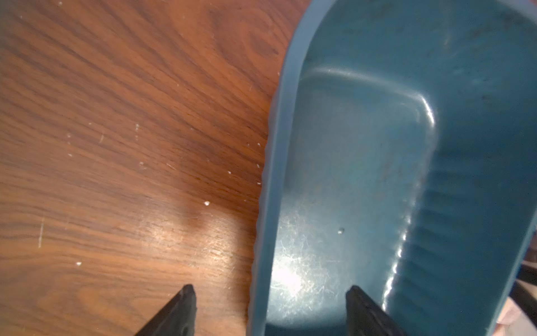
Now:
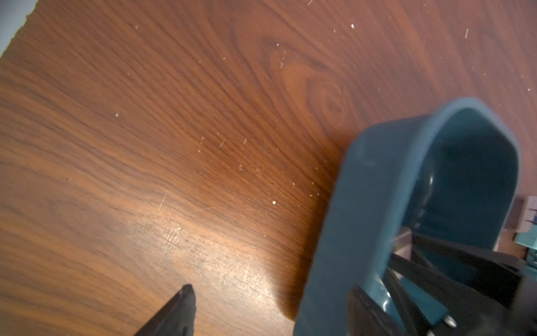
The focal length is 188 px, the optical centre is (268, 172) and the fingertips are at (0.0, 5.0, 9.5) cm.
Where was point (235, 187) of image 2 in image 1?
[143, 194]
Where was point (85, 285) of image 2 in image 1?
out of view
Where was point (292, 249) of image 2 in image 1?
[249, 257]
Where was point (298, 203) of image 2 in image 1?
[243, 198]
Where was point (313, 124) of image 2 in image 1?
[237, 80]
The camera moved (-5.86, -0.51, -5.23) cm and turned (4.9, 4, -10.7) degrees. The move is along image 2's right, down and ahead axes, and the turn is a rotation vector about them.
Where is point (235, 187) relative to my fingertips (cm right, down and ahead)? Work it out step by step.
In image 1: (143, 194)
Lens distortion: small
Without the rotation = (143, 194) rotated by (-4.9, -4, 10.7) degrees = (118, 186)
Disparity in x = 118 − 235 = -117 px
Pixels from centre = 118 − 268 = -150 px
Depth = (focal length × move right − pixels from centre × move ahead) / disparity = (188 × (-5.86) − (-150) × (-5.23)) / (-117) = (-1101.68 − 784.5) / (-117) = -1886.18 / (-117) = 16.1 cm
Right of the camera = (x − centre x) × depth / focal length = (235 − 268) × 16.1 / 188 = -2.8 cm
Down from the camera = (y − centre y) × depth / focal length = (187 − 172) × 16.1 / 188 = 1.3 cm
Offset = (right, down, depth) − fingertips = (-2.8, 1.3, 16.1) − (0.0, 5.0, 9.5) = (-2.8, -3.7, 6.6) cm
Between the fingers? no
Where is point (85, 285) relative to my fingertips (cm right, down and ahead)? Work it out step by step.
In image 1: out of view, so can't triangulate
Depth ≈ 14.0 cm
Right of the camera ≈ -13.6 cm
Down from the camera ≈ 7.8 cm
Offset = (right, down, depth) − fingertips = (-13.6, 7.8, 14.0) − (0.0, 5.0, 9.5) = (-13.6, 2.8, 4.5) cm
Between the fingers? no
